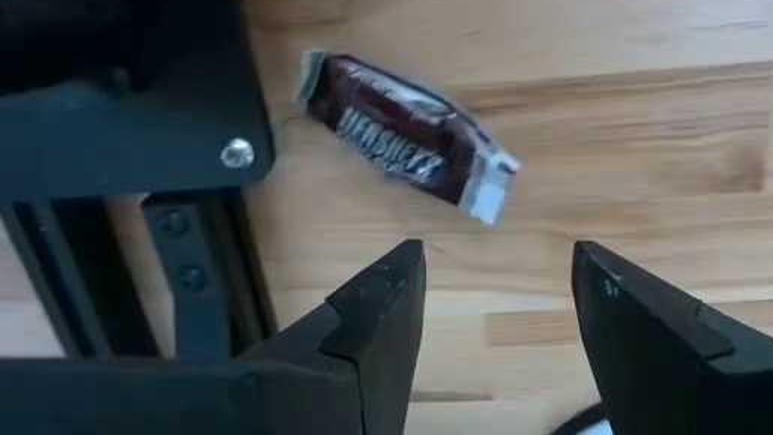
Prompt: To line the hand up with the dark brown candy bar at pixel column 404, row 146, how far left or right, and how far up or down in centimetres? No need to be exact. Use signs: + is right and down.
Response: [-3, -1]

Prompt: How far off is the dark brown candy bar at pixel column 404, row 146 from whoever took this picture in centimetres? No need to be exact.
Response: 15

